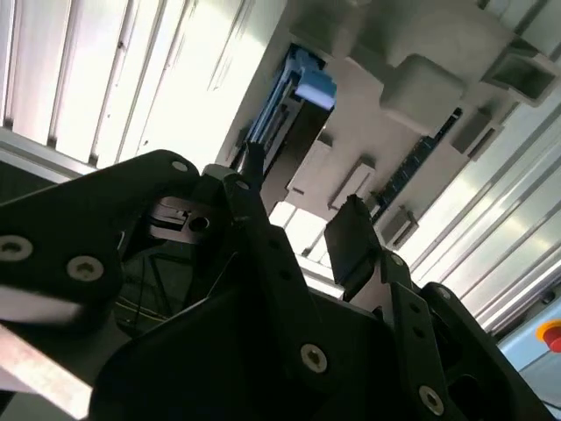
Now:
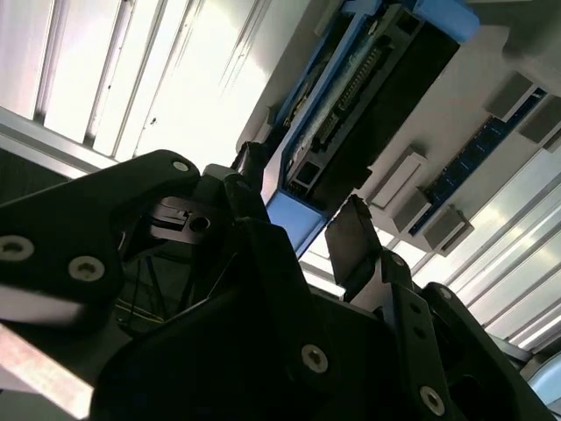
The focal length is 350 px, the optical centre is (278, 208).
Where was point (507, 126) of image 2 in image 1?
[434, 141]
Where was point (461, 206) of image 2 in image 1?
[410, 207]
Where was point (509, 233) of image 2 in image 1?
[458, 227]
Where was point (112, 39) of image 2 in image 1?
[110, 78]
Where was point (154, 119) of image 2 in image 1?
[146, 141]
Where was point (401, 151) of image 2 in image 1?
[354, 162]
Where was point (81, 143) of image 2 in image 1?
[86, 162]
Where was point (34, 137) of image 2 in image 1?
[47, 158]
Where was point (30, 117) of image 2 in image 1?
[44, 143]
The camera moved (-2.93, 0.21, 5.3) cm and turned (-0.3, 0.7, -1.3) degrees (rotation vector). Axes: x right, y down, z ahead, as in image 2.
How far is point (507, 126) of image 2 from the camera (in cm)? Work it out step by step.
Match in image 1: (434, 141)
Lens distortion: small
Without the rotation = (434, 141) rotated by (0.3, -0.7, 1.3) degrees = (431, 143)
Disparity in x = 431 - 507 = -76 px
Pixels from centre = 431 - 278 = 153 px
Depth = (focal length * move right - pixels from centre * move ahead) / disparity = (350 * (-2.93) - 153 * 5.3) / (-76) = (-1025.5 - 810.9) / (-76) = -1836.4 / (-76) = 24.2 cm
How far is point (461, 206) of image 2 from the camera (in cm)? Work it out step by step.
Match in image 1: (410, 207)
Lens distortion: small
Without the rotation = (410, 207) rotated by (0.3, -0.7, 1.3) degrees = (405, 208)
Disparity in x = 405 - 461 = -56 px
Pixels from centre = 405 - 278 = 127 px
Depth = (focal length * move right - pixels from centre * move ahead) / disparity = (350 * (-2.93) - 127 * 5.3) / (-56) = (-1025.5 - 673.1) / (-56) = -1698.6 / (-56) = 30.3 cm
